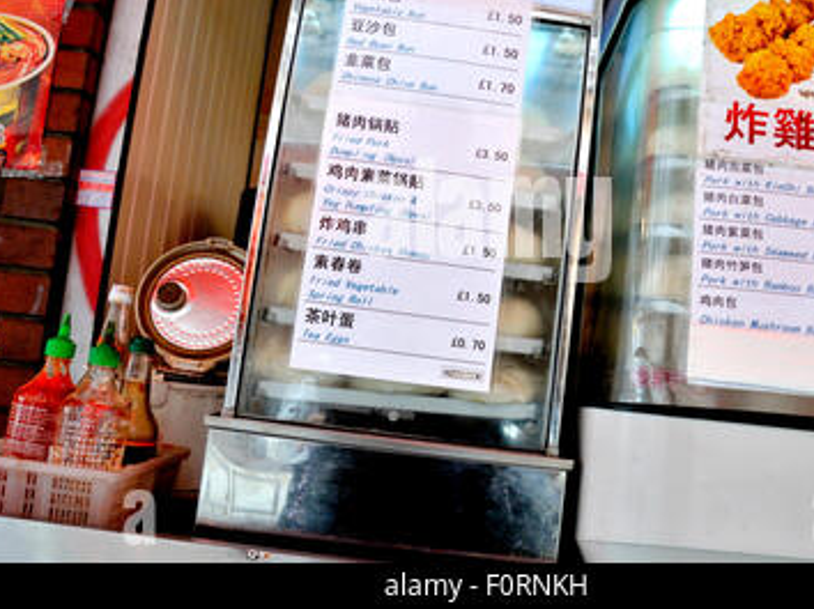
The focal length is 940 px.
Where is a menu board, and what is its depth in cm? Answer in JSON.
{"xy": [794, 168], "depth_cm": 110.0}
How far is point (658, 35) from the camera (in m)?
1.17
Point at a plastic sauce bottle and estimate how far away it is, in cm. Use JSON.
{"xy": [42, 401], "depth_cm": 112.2}
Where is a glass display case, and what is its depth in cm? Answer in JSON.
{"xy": [523, 295], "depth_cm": 109.5}
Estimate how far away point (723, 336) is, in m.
1.06
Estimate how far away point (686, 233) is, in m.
1.10
